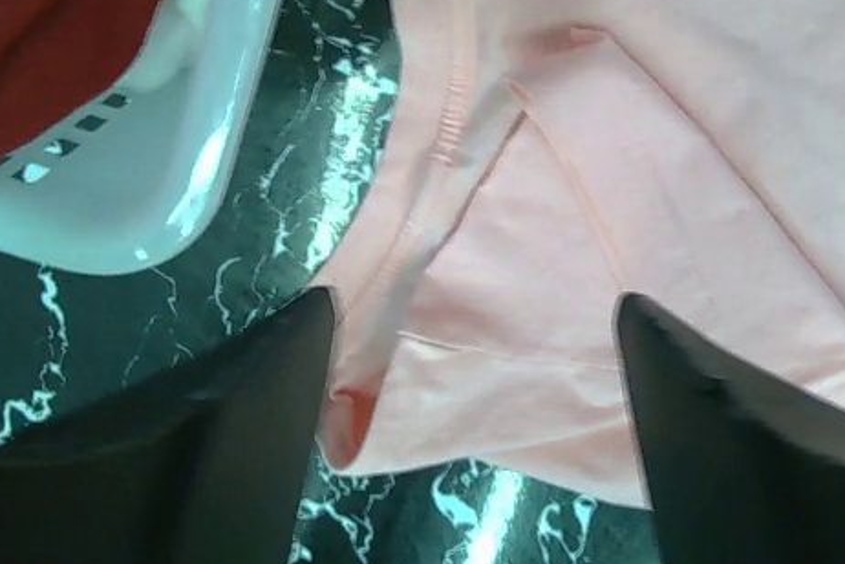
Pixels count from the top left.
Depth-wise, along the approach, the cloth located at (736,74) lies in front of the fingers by 5 inches.
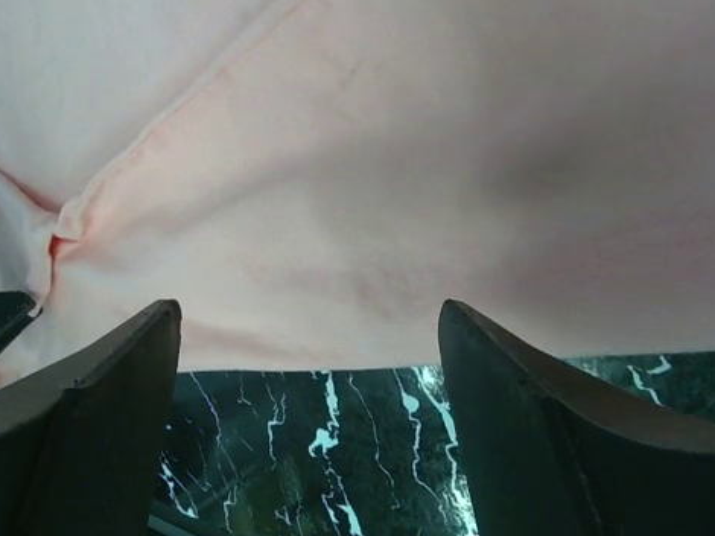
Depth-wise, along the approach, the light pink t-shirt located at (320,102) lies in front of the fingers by 3 inches.
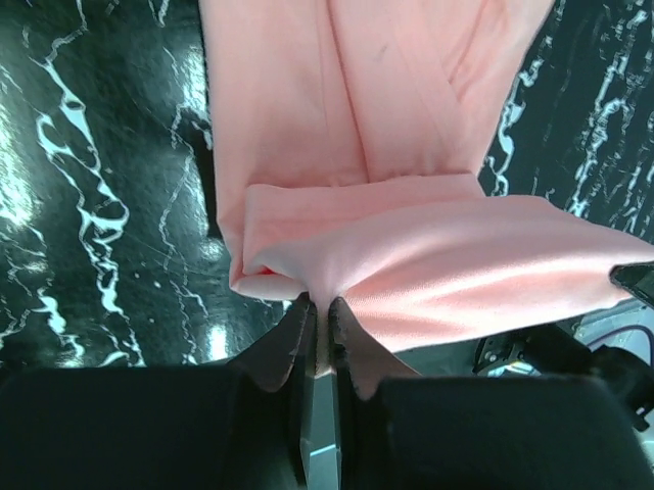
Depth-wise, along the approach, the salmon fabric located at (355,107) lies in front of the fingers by 6 inches.
